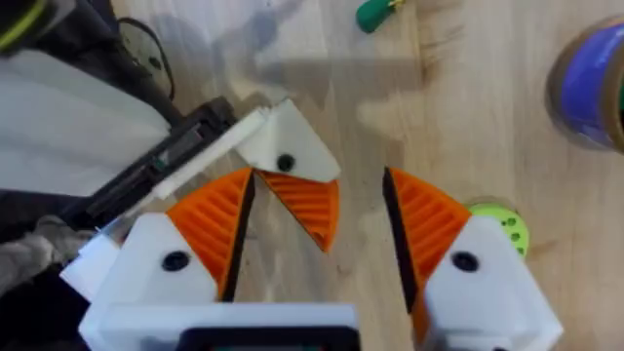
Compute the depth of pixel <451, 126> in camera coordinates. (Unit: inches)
14.8 in
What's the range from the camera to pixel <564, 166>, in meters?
0.389 m
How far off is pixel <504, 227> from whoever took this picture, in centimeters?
38.8 cm
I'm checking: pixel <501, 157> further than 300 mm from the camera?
yes
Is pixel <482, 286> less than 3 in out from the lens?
no
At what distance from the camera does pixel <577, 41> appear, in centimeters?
35.2 cm
